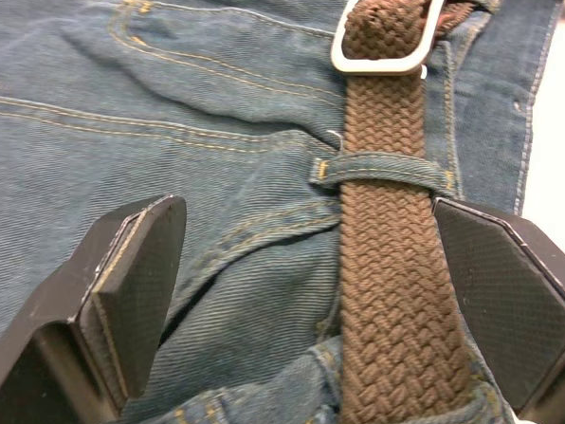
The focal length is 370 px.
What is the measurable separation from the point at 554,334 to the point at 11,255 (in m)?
0.168

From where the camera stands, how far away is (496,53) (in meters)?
0.187

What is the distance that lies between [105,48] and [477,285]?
19.9 cm

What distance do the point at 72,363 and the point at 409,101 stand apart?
148mm

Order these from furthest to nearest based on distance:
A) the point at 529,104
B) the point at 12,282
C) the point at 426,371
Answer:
the point at 529,104
the point at 12,282
the point at 426,371

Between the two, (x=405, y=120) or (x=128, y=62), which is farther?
(x=128, y=62)

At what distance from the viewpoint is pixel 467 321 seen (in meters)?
0.097

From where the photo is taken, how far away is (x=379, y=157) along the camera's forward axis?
137 mm

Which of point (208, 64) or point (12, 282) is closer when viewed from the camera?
point (12, 282)

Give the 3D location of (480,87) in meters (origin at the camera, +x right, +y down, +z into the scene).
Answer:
(0.093, -0.058, 0.176)

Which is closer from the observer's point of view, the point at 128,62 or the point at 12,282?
the point at 12,282

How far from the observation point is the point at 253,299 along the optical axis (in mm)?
115

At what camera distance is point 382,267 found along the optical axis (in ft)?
0.380

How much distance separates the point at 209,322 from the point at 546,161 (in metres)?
0.164

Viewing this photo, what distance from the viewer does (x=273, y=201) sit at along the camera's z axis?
0.452 feet

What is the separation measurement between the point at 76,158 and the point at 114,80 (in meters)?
0.047

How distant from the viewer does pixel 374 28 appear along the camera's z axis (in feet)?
0.511

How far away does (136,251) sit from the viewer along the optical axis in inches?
2.77

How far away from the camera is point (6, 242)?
14.5cm

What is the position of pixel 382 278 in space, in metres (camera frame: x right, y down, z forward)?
(0.030, 0.020, 0.114)

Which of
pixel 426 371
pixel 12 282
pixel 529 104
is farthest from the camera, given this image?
pixel 529 104

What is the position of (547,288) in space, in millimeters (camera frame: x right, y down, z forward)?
(45, 13, 64)

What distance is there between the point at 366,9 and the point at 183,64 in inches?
3.52
